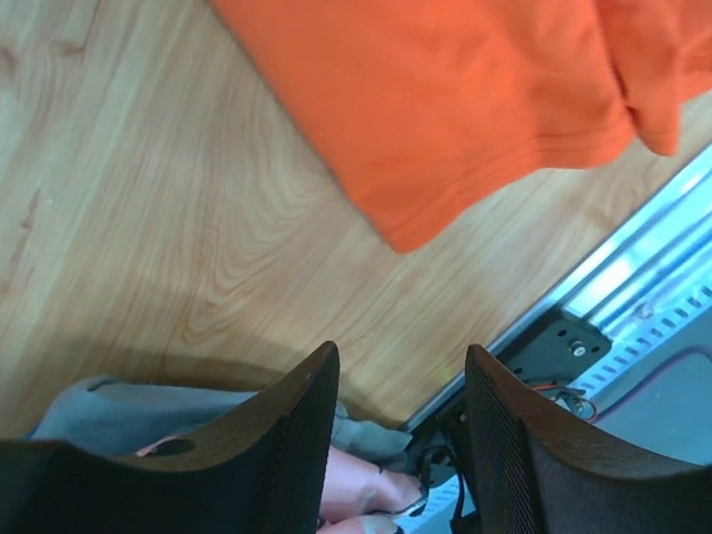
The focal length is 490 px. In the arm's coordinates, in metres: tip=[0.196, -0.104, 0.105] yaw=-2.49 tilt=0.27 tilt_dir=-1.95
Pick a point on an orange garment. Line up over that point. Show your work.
Orange garment: pixel (434, 92)
Spot straight below the gripper: (356, 202)
Offset right in the image ≈ 0.036 m
Offset up in the image ≈ 0.042 m
Image right, in the arm's axes = (cos(yaw), sin(yaw)) = (cos(-2.49), sin(-2.49)) = (-0.795, -0.606)
Image up, in the arm's axes = (-sin(yaw), cos(yaw)) = (0.606, -0.795)
Move = offset right × image right + offset up × image up = 0.036 × (-0.795, -0.606) + 0.042 × (0.606, -0.795) = (-0.003, -0.055) m
New position = tip + move = (0.196, -0.104) + (-0.003, -0.055) = (0.193, -0.159) m
Distance to move = √((-0.003)² + (-0.055)²) = 0.055 m
Already lined up (within 0.02 m)? 0.055 ≥ 0.02, so no
